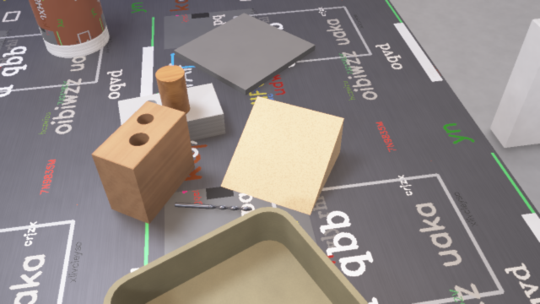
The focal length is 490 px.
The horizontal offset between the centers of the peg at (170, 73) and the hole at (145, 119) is 5.7 cm.
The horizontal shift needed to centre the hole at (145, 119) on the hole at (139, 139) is 2.2 cm.
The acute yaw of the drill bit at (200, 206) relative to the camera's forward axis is 84°.
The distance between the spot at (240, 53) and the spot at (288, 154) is 17.2 cm.
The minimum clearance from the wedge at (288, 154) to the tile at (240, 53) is 5.2 cm.
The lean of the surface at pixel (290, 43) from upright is 90°.
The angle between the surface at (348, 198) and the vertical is 90°.
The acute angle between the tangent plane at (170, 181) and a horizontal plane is 90°.
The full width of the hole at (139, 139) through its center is 1.4 cm.
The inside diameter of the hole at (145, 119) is 1.2 cm.
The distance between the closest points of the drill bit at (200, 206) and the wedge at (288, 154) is 1.2 cm.
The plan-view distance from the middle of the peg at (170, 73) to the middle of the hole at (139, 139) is 7.9 cm.
